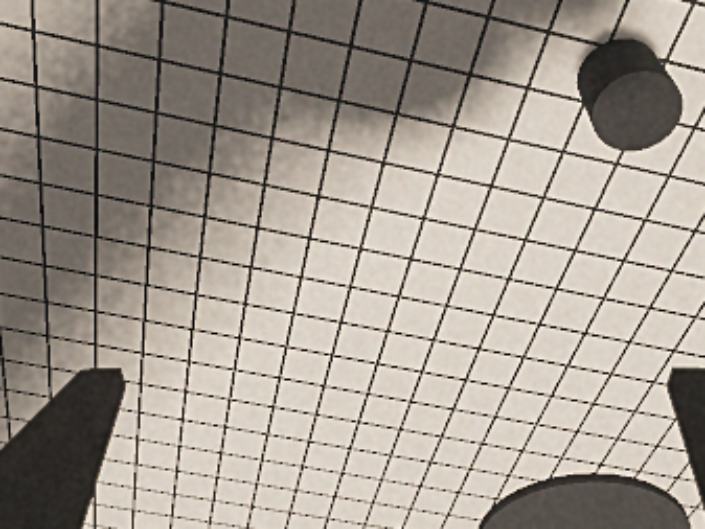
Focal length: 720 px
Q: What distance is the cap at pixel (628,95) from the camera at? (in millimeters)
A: Maybe 161 millimeters.
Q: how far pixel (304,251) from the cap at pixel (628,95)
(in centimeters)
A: About 10.7 centimeters apart.
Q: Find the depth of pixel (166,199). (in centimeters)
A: I'd estimate 21.6 centimeters.
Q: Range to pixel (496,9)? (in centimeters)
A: It's roughly 17.1 centimeters from the lens.
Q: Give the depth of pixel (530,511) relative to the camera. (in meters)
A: 0.294 meters.
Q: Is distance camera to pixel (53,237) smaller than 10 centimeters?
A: no
